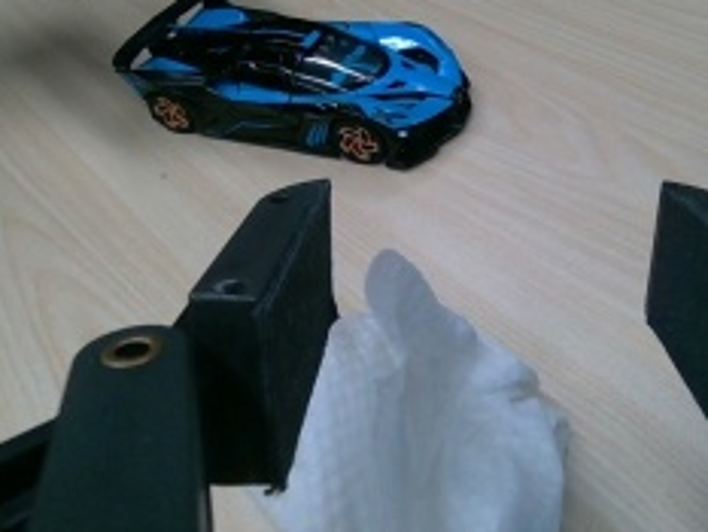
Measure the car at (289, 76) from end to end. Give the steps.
Real size ≈ 15.4 cm
Endpoints: (118, 49), (469, 106)
Apparent size = √((469 - 118)² + (106 - 49)²) = 356 px
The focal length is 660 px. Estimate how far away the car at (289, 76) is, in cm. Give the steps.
Depth = focal length × real size / apparent size = 660 × 15.4 / 356 = 28.6 cm
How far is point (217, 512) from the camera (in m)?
0.17
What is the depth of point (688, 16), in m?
0.31
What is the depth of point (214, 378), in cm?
6.9
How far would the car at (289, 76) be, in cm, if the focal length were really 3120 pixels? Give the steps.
Depth = focal length × real size / apparent size = 3120 × 15.4 / 356 = 135.0 cm
